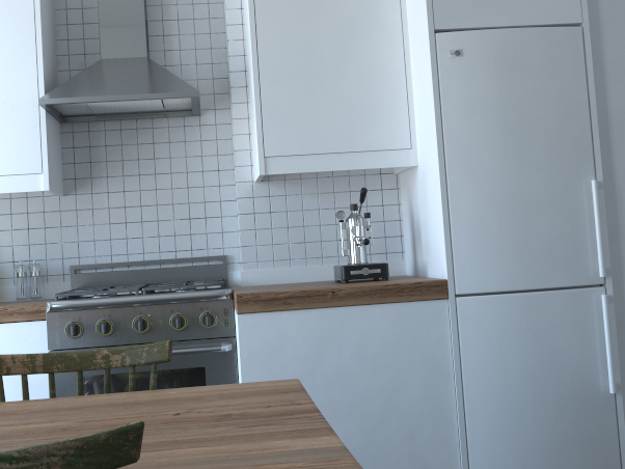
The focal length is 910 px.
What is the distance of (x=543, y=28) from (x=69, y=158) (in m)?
2.11

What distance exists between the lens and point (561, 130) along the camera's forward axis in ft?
11.3

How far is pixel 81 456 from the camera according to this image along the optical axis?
1.10m

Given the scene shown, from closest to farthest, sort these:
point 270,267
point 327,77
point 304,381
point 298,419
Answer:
point 298,419 < point 304,381 < point 327,77 < point 270,267

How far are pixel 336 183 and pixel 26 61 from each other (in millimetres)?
1419

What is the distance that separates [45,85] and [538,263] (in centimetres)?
209

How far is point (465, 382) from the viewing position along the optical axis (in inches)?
134

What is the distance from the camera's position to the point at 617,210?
11.7ft

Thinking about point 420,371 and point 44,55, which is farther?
point 44,55

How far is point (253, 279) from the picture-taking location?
401 cm

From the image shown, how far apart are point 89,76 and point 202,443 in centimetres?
253

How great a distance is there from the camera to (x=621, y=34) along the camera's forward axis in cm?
358

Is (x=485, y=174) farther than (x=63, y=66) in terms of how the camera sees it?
No

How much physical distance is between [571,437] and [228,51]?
2130mm

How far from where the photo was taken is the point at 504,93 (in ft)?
11.2

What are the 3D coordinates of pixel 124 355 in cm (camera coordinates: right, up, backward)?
(-46, -30, -225)

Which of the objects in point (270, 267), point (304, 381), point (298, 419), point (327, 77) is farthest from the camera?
point (270, 267)

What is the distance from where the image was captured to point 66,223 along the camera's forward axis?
407cm

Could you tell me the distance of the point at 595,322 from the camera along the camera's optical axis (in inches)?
136

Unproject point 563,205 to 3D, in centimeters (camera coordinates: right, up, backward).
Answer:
(93, 11, -344)

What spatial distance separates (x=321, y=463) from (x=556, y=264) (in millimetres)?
2280

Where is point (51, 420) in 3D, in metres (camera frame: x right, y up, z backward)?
(-0.53, -0.38, -1.86)

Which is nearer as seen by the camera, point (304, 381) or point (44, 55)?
point (304, 381)
